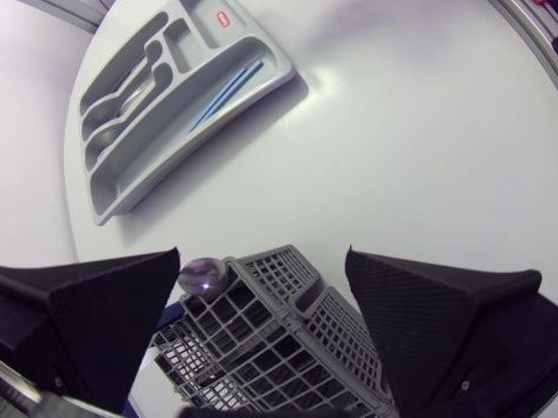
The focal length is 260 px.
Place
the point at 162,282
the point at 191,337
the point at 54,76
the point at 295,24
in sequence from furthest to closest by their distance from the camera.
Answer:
the point at 54,76, the point at 295,24, the point at 191,337, the point at 162,282

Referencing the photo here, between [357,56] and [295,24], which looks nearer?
[357,56]

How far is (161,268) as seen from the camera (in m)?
0.086

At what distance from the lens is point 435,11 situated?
20.9 cm

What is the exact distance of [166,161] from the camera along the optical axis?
288mm

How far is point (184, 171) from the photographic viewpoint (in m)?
0.337

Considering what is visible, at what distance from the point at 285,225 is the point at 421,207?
0.470 feet

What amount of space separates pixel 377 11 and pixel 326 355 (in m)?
0.354

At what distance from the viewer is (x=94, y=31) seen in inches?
20.48

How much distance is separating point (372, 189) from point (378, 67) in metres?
0.134

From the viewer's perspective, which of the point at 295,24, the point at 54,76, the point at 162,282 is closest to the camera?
the point at 162,282

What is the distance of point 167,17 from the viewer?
33.1cm

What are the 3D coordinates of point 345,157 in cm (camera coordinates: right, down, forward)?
(6.9, -5.2, 25.9)

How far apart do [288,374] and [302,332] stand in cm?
3.8

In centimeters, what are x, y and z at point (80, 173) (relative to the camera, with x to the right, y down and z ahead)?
(-43.8, -7.1, 46.0)

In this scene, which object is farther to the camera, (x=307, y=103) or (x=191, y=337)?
(x=307, y=103)

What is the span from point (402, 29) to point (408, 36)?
1.2 centimetres

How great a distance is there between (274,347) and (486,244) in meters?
0.221

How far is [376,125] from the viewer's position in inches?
9.71

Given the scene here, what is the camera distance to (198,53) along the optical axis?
323 millimetres

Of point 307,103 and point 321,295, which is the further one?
point 307,103

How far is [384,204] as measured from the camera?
24.5cm

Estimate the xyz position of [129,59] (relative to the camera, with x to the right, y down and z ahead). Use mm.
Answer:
(-275, -274, 373)
